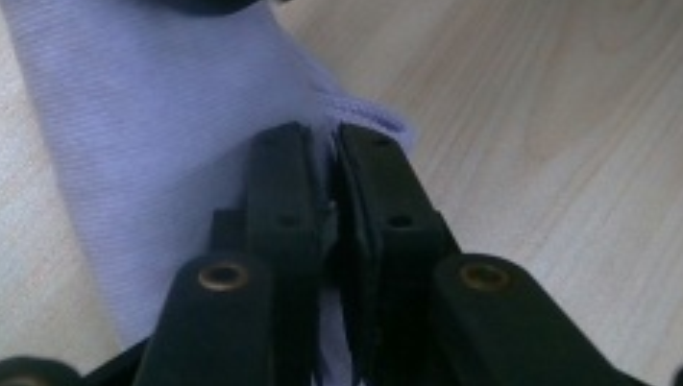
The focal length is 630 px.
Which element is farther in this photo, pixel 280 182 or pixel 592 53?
pixel 592 53

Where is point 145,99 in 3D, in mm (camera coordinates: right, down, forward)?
(-28, -13, 87)

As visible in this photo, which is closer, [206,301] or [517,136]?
[206,301]

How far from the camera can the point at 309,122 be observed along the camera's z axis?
0.10 metres

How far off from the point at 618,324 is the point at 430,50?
0.08 m

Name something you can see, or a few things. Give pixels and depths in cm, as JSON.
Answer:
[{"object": "lilac cloth", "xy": [151, 108], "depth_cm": 8.8}]

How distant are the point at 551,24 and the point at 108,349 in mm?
127

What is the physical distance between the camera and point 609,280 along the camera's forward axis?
0.15 m

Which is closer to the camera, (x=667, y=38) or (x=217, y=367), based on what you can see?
(x=217, y=367)

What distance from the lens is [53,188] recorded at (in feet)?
0.37

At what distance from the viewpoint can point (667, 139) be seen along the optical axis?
0.17 metres

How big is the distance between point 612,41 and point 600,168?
0.03 meters

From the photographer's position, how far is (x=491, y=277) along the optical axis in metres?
0.07

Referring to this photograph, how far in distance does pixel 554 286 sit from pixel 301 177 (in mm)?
90

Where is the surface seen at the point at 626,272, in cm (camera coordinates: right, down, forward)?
(6.6, 1.8, 15.7)

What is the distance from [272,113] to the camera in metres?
0.09

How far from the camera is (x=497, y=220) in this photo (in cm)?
14.6

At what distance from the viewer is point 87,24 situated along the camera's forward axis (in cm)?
7.5
